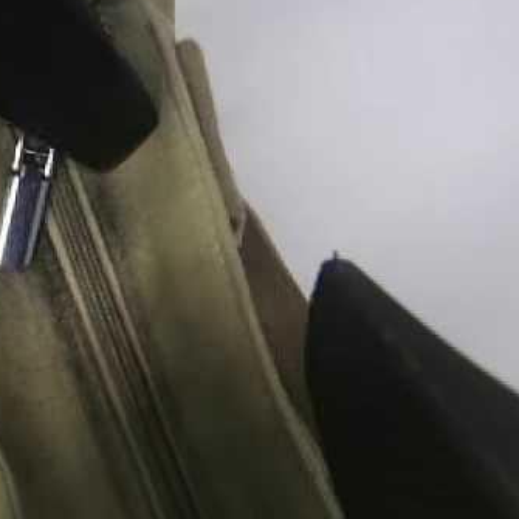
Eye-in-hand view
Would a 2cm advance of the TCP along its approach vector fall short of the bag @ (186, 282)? Yep.
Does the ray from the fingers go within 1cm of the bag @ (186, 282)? Nope.
